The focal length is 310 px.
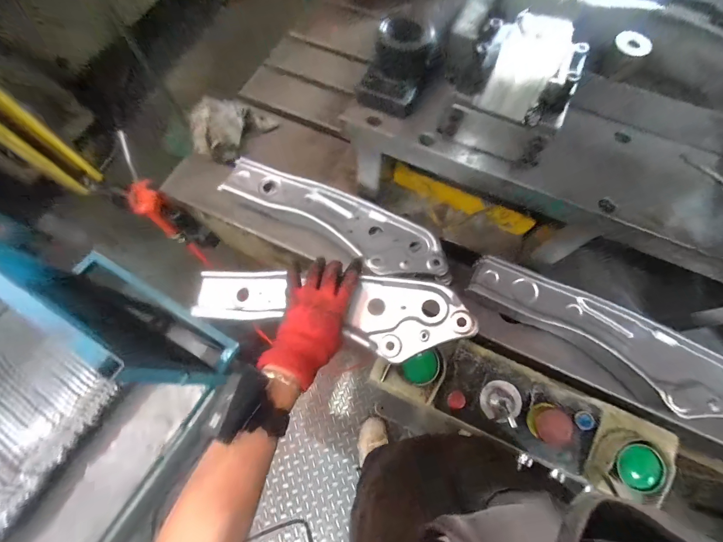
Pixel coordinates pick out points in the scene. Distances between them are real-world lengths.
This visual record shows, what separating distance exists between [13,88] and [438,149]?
262.5cm

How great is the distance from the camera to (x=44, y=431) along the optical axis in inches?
31.73

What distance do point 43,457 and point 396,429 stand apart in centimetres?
102.8

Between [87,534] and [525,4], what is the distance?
5.051 ft

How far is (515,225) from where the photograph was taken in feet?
1.83

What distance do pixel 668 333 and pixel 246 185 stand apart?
756 millimetres

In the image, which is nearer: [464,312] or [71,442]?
[464,312]

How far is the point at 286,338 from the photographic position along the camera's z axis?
0.39m

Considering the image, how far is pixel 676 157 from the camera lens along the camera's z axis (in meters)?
0.42

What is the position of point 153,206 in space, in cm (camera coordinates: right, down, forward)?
(-44.1, -13.6, 66.3)

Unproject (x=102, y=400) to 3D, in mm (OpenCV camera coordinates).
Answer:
(-694, 346, 837)

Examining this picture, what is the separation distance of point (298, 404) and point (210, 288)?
0.85m

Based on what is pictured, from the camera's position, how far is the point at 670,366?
19.53 inches

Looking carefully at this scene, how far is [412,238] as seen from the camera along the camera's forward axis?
54.6 cm

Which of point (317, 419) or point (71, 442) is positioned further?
point (317, 419)

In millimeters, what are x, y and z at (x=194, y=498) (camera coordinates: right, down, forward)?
(-151, 205, 281)

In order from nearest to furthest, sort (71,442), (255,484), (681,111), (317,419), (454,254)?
(255,484) → (681,111) → (454,254) → (71,442) → (317,419)

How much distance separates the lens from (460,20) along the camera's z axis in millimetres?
449

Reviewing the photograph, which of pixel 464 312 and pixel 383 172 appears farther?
pixel 383 172

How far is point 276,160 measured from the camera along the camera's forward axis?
29.48 inches

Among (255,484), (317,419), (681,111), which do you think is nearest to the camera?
(255,484)

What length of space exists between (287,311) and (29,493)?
95.3cm

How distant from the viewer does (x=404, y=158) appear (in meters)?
0.45
